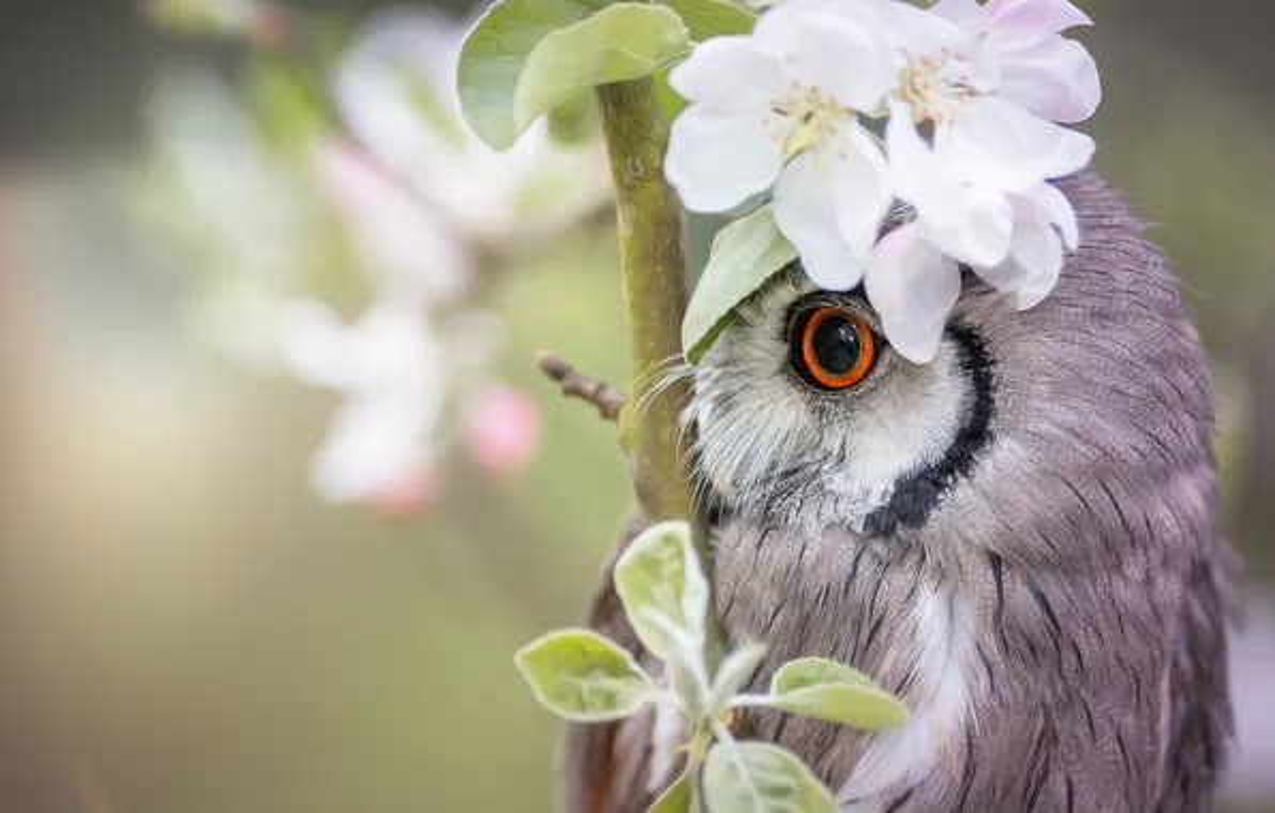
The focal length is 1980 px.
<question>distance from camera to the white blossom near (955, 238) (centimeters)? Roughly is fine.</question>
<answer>Looks like 29 centimeters.</answer>
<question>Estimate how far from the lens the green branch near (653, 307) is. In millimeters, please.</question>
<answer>Roughly 318 millimeters.</answer>
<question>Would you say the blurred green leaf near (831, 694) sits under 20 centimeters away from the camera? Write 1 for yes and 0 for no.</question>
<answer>0</answer>
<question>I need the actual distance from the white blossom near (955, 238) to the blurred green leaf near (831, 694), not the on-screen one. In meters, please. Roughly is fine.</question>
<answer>Around 0.07 meters.</answer>
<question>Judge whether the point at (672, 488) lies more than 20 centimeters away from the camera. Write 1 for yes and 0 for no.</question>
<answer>1</answer>
